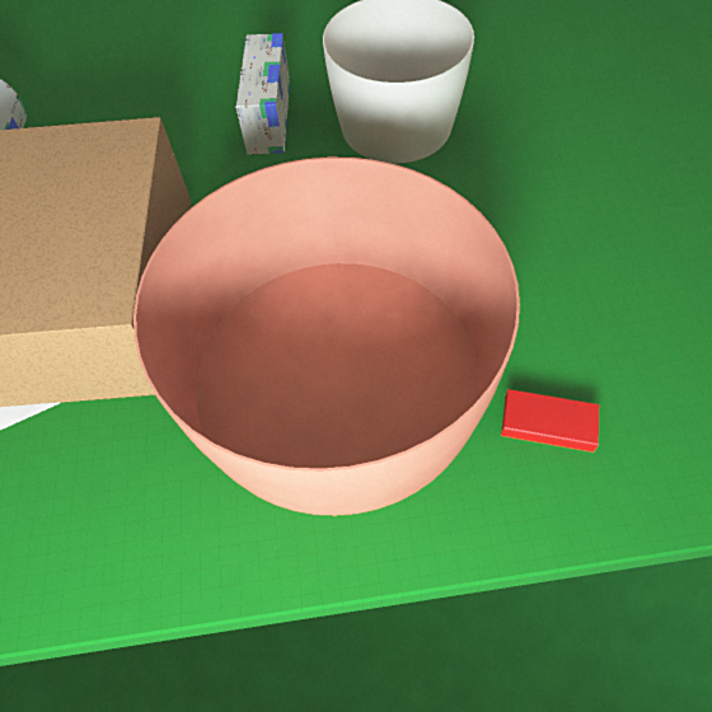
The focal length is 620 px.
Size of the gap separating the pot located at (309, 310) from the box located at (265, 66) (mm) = 139mm
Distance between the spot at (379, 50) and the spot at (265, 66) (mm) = 116mm
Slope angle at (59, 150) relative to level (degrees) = 0°
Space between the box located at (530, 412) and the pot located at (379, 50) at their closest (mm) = 255mm
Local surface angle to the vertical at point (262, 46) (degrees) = 90°
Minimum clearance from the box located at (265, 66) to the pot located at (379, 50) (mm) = 47mm
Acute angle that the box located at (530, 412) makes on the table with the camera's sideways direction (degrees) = 12°
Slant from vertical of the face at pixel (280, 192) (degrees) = 3°
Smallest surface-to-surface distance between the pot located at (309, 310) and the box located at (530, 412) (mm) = 16mm
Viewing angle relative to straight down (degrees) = 31°
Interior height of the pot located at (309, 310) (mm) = 106mm
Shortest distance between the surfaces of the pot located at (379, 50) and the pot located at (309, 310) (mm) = 107mm
